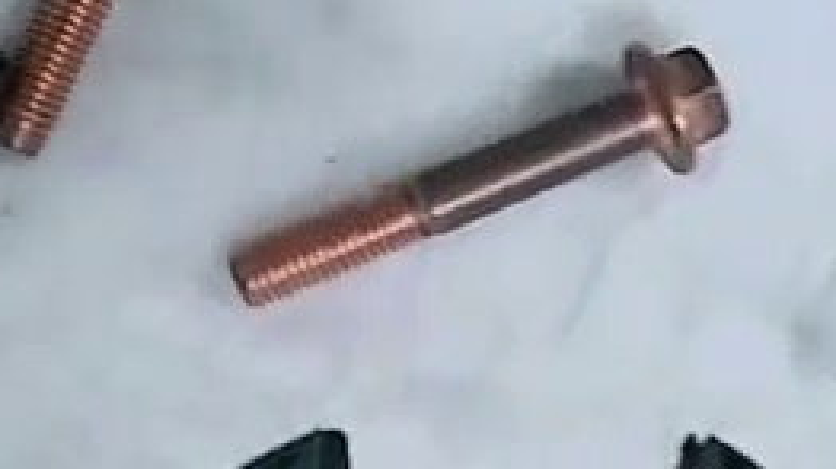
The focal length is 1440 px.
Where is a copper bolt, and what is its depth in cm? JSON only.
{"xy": [668, 113], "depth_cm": 20.0}
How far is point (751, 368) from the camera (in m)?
0.214
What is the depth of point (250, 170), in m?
0.209
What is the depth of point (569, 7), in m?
0.216
